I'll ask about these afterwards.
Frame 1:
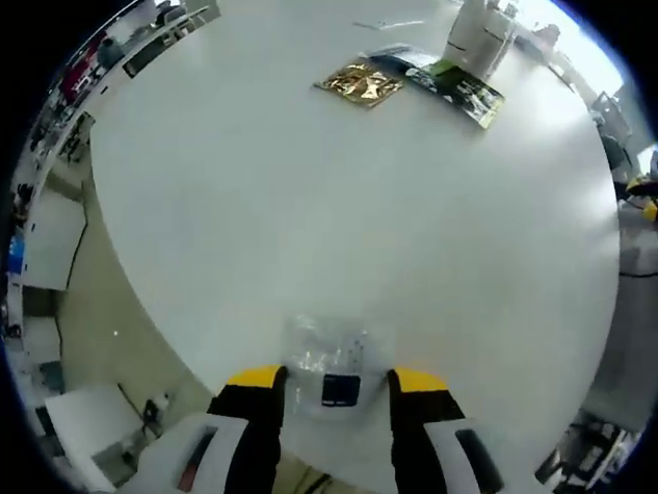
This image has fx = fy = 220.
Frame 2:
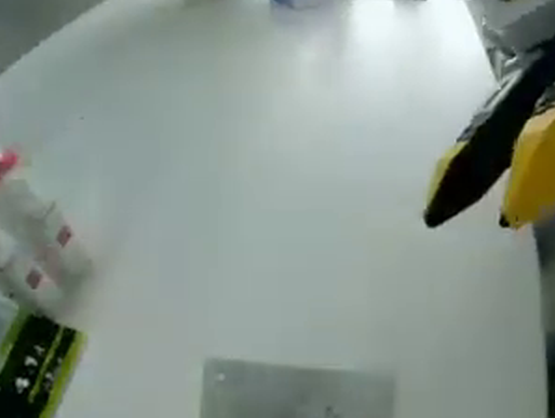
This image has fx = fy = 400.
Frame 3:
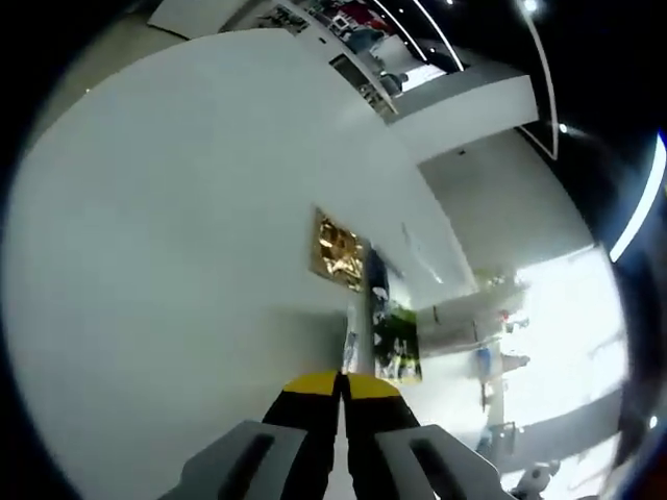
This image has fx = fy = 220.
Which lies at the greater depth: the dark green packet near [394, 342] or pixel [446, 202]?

pixel [446, 202]

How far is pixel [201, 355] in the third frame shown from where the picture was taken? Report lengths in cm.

8.4

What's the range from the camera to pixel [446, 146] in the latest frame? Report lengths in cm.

212.0

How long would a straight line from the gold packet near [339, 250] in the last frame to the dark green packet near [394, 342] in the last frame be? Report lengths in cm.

10.9

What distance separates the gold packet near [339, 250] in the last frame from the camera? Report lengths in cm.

19.5

